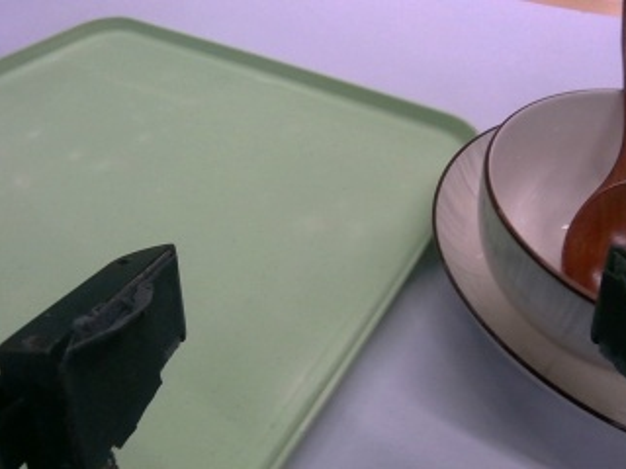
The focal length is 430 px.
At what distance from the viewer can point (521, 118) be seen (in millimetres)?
160

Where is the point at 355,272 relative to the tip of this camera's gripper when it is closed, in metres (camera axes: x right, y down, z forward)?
(0.002, 0.012, 0.093)

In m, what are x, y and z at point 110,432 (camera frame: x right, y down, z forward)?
(-0.031, 0.031, 0.068)

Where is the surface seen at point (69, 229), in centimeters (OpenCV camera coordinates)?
(-13.1, -0.3, 24.1)

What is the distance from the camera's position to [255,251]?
219 mm

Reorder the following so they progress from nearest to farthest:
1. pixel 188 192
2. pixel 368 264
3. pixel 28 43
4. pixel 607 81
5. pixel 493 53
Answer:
pixel 368 264 → pixel 188 192 → pixel 607 81 → pixel 493 53 → pixel 28 43

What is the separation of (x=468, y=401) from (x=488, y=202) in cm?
8.0

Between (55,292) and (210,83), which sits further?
(210,83)

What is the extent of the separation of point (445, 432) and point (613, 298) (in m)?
0.100

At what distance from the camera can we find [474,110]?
0.289 metres

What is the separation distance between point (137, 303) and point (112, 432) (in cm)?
2.0

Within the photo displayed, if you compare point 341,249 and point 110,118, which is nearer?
point 341,249

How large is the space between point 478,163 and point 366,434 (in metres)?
0.142

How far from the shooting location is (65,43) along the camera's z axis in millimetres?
392

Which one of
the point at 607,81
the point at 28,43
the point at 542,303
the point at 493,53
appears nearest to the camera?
the point at 542,303

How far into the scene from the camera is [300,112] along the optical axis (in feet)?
0.972

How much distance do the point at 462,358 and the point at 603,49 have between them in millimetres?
314

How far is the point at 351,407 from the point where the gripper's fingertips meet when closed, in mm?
82

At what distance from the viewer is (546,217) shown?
181 mm

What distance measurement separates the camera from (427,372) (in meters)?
0.171

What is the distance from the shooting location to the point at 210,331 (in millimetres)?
191

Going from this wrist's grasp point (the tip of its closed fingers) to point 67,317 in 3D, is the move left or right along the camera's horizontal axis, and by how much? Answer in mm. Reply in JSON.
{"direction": "left", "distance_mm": 54}

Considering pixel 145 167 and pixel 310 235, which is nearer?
pixel 310 235

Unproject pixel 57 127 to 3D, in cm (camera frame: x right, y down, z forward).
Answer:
(-17.5, -7.4, 30.7)

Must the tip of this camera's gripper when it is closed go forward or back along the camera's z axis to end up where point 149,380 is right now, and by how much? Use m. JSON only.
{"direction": "back", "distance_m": 0.033}

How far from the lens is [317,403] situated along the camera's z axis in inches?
6.30

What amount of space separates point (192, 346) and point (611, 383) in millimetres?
159
